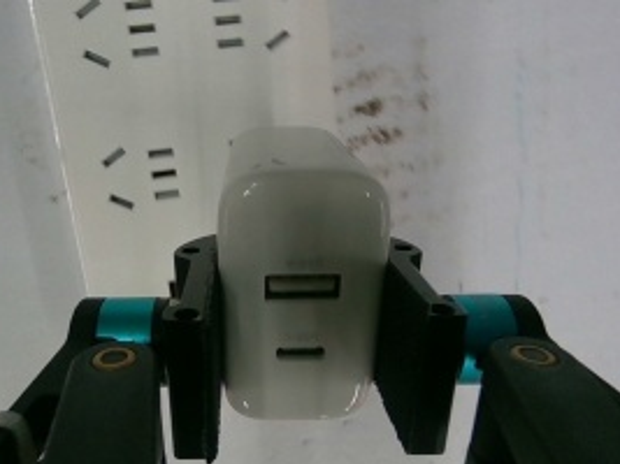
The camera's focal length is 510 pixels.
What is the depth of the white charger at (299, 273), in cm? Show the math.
Actual size ~ 3.0 cm
Opposite edges: (221, 273), (381, 273)
Apparent size = 381 - 221 = 160 px
Distance = focal length * actual size / apparent size = 510 * 3.0 / 160 = 9.6 cm
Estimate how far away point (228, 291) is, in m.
0.10
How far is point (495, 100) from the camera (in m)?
0.19
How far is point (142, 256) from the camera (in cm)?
16.4
